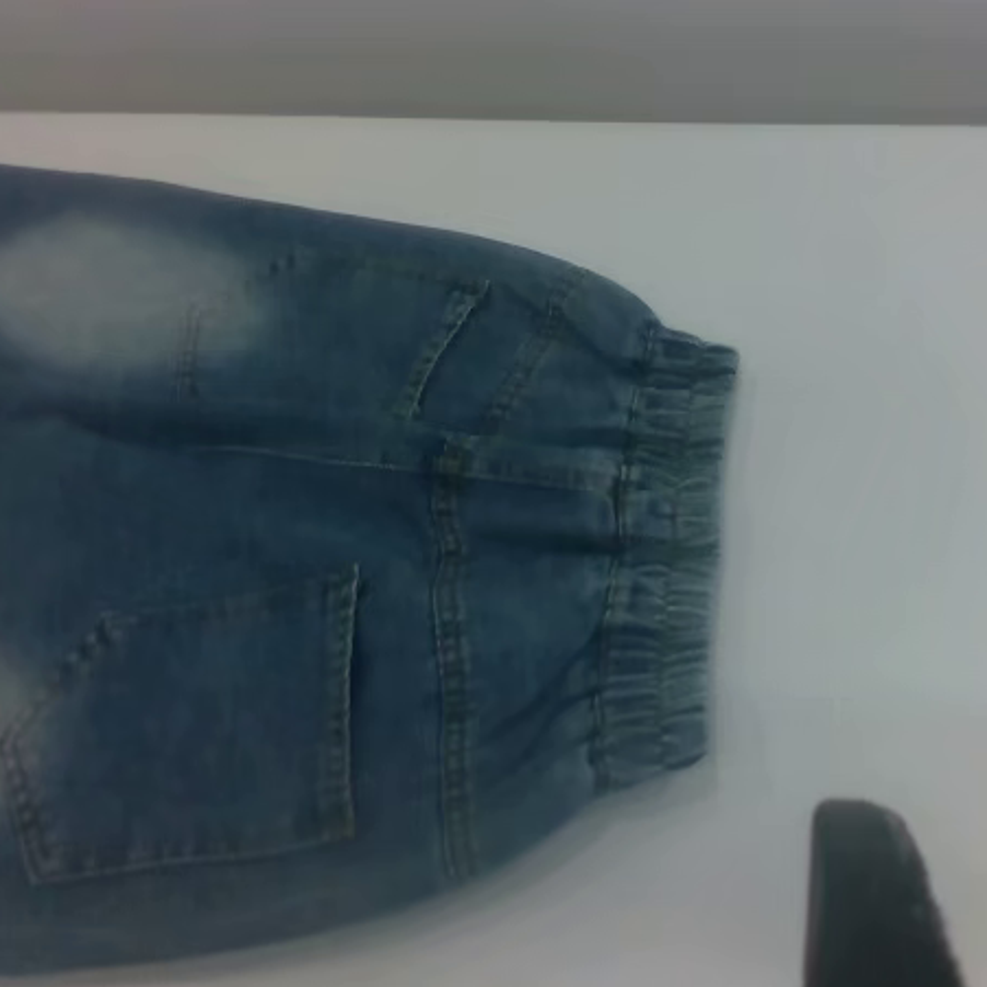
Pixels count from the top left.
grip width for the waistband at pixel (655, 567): 4.0 cm.
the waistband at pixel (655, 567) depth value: 53.1 cm.
